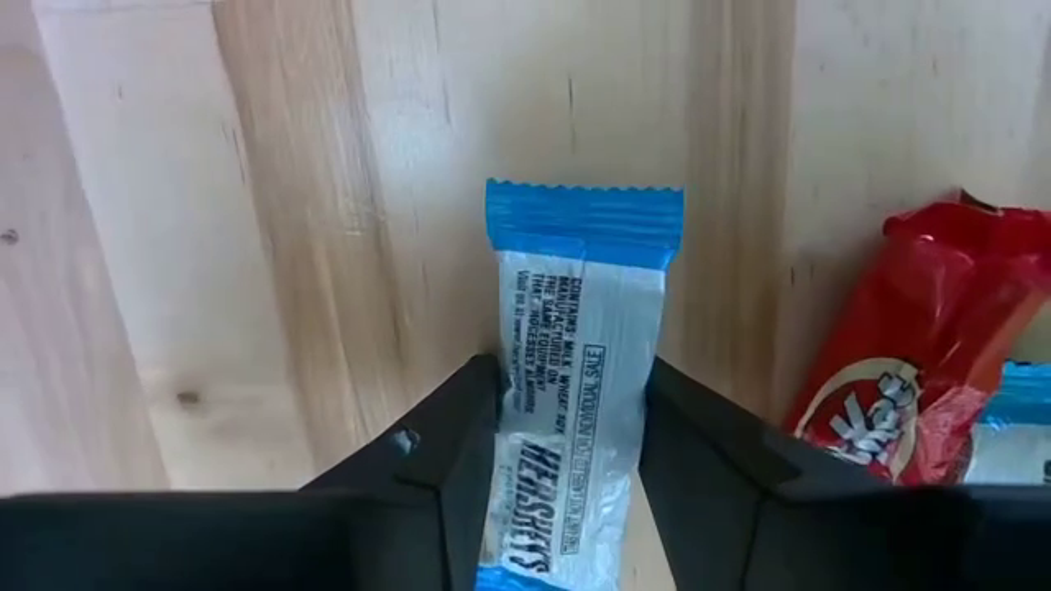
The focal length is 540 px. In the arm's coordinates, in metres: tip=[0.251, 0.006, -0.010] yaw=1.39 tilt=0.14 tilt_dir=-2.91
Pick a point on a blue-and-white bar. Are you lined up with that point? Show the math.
Blue-and-white bar: pixel (567, 476)
Spot straight below the gripper: (573, 382)
Error right in the picture ≈ -0.002 m
Error up in the picture ≈ -0.011 m
Picture right, in the arm's axes = (cos(yaw), sin(yaw)) = (cos(1.39), sin(1.39)) = (0.180, 0.984)
Picture up, in the arm's axes = (-sin(yaw), cos(yaw)) = (-0.984, 0.180)
Move = error right * picture right + error up * picture up = -0.002 * (0.180, 0.984) + (-0.011) * (-0.984, 0.180) = (0.010, -0.004) m
Target = tip + move = (0.251, 0.006) + (0.010, -0.004) = (0.261, 0.002) m
Length of the move = sqrt(0.010^2 + (-0.004)^2) = 0.011 m
Lined up (within 0.02 m)? 0.011 < 0.02, so yes
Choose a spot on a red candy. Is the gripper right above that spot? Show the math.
Red candy: pixel (912, 370)
Spot straight below the gripper: (573, 382)
Error right in the picture ≈ 0.056 m
Error up in the picture ≈ 0.010 m
Picture right, in the arm's axes = (cos(yaw), sin(yaw)) = (cos(1.39), sin(1.39)) = (0.180, 0.984)
Picture up, in the arm's axes = (-sin(yaw), cos(yaw)) = (-0.984, 0.180)
Move = error right * picture right + error up * picture up = 0.056 * (0.180, 0.984) + 0.010 * (-0.984, 0.180) = (0.000, 0.057) m
Target = tip + move = (0.251, 0.006) + (0.000, 0.057) = (0.251, 0.063) m
Length of the move = sqrt(0.000^2 + 0.057^2) = 0.057 m
Lined up (within 0.02 m)? 0.057 >= 0.02, so no
